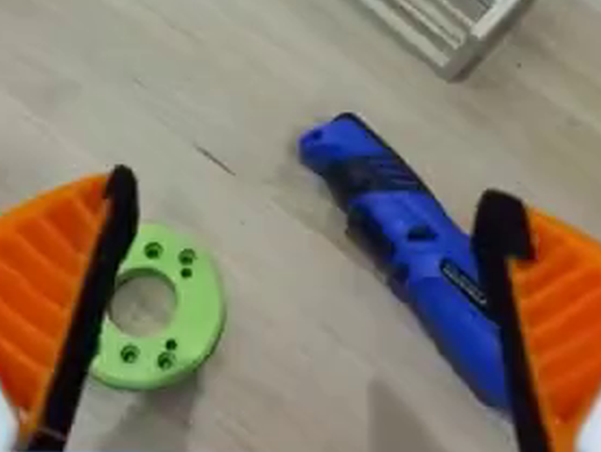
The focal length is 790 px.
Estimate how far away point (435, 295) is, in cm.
43.5
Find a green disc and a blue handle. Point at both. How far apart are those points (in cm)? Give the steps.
Green disc: pixel (141, 360), depth ≈ 41.1 cm
Blue handle: pixel (401, 226), depth ≈ 44.6 cm
Gap across the image ≈ 15.5 cm
Depth gap = 44.6 − 41.1 = 3.5 cm
Total distance = √(gap across the image² + depth gap²) = √(15.5² + 3.5²) = 15.9 cm
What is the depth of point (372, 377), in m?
0.449
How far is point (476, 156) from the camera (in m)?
0.519
